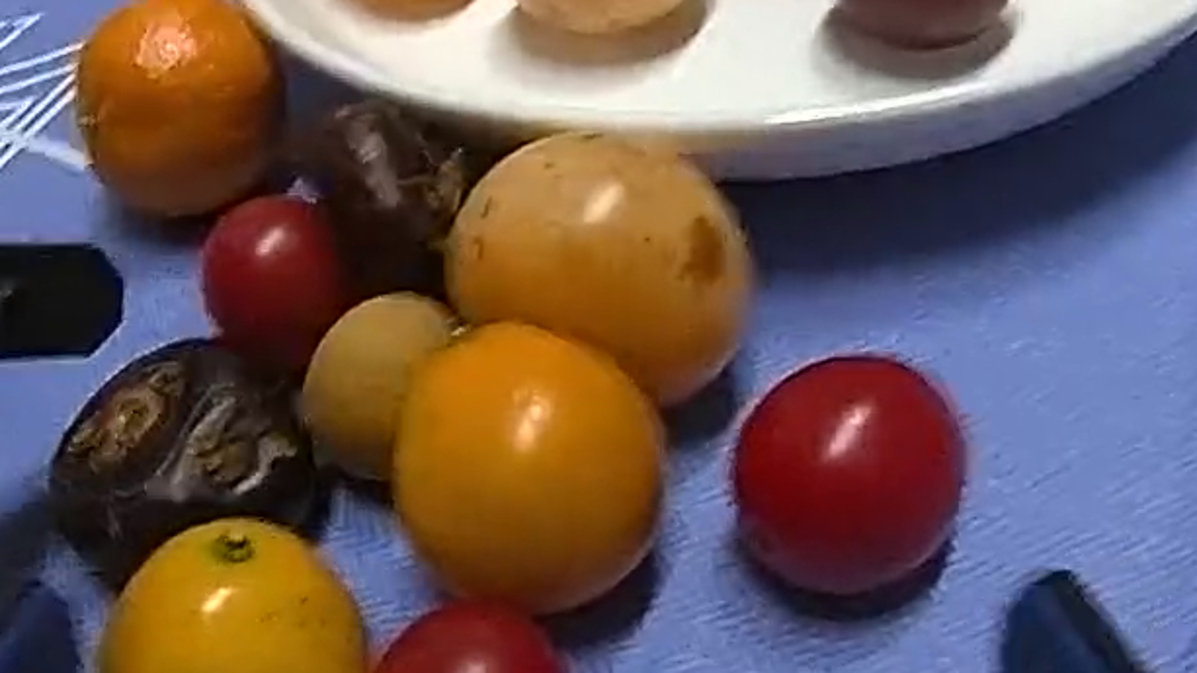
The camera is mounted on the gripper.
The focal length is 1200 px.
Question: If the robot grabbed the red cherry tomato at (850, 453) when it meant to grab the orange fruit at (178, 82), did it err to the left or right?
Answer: right

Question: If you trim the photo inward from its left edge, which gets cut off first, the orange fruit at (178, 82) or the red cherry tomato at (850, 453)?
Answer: the orange fruit

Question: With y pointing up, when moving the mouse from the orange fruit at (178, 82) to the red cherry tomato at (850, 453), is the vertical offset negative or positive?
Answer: negative

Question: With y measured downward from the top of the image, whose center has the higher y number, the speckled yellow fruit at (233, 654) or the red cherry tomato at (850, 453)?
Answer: the speckled yellow fruit

